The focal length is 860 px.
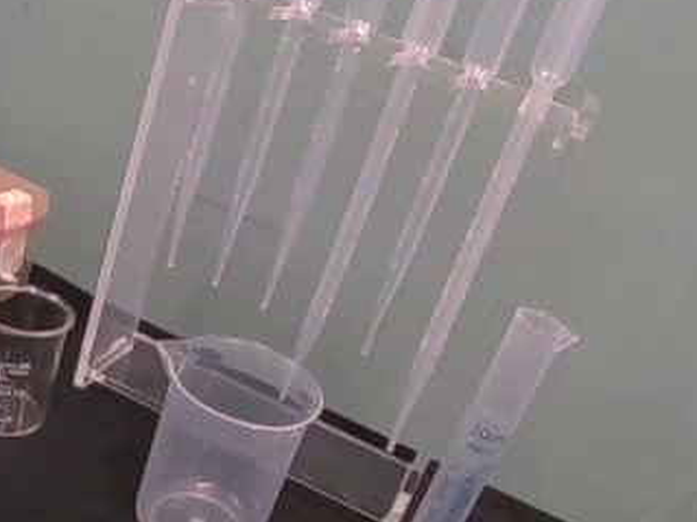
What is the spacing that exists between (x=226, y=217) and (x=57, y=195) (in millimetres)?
171

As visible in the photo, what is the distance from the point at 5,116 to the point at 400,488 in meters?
0.53

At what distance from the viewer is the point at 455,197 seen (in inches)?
24.77

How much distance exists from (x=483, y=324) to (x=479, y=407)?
13.85 inches

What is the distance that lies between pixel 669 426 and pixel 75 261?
0.51m

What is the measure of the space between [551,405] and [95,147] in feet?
1.39

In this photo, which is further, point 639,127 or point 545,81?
point 639,127

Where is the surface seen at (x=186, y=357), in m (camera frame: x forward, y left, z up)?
(0.302, 0.058, -0.034)

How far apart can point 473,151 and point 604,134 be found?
8.9 centimetres

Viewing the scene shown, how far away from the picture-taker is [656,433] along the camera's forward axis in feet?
2.05

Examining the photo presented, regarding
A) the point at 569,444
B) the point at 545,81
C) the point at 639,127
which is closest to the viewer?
the point at 545,81

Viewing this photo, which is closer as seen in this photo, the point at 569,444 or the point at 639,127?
the point at 639,127

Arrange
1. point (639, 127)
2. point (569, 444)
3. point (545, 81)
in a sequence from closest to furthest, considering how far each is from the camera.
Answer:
point (545, 81), point (639, 127), point (569, 444)

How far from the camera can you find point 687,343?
60.3 centimetres

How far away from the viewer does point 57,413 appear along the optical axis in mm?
349

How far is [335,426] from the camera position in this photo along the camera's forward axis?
1.350 feet

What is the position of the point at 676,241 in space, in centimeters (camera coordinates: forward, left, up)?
(58.9, -21.8, 1.2)

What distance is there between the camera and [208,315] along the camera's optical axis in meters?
0.71

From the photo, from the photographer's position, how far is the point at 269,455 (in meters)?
0.28

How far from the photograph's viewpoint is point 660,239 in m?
0.59

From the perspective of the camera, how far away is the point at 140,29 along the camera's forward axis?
676 millimetres

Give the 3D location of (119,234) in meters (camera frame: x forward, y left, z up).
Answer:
(0.355, 0.096, 0.011)
